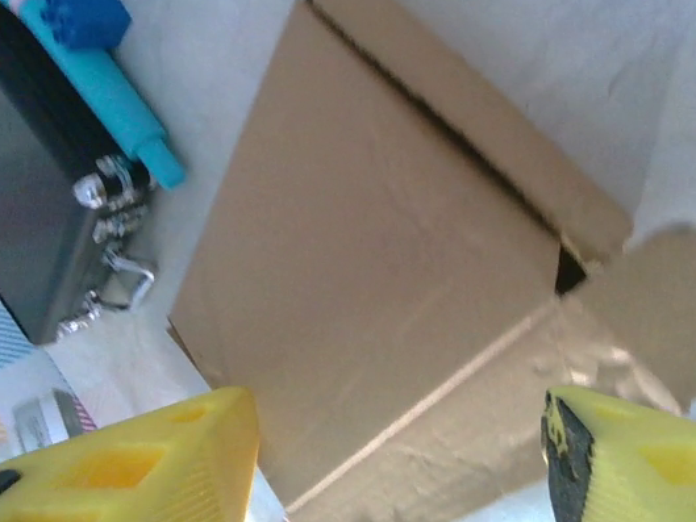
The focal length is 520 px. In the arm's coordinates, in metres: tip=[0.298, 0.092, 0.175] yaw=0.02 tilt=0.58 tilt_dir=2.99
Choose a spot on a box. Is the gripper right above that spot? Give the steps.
Box: pixel (371, 283)
Spot straight below the gripper: (575, 215)
Offset right in the picture ≈ -0.076 m
Offset up in the picture ≈ -0.039 m
Picture right, in the arm's axes = (cos(yaw), sin(yaw)) = (cos(0.02), sin(0.02)) = (1.000, 0.020)
Picture up, in the arm's axes = (-sin(yaw), cos(yaw)) = (-0.020, 1.000)
Move = offset right × picture right + offset up × picture up = -0.076 × (1.000, 0.020) + (-0.039) × (-0.020, 1.000) = (-0.075, -0.041) m
New position = tip + move = (0.298, 0.092) + (-0.075, -0.041) = (0.223, 0.051) m
Distance to move = √((-0.075)² + (-0.041)²) = 0.085 m
Lined up (within 0.02 m)? 0.085 ≥ 0.02, so no
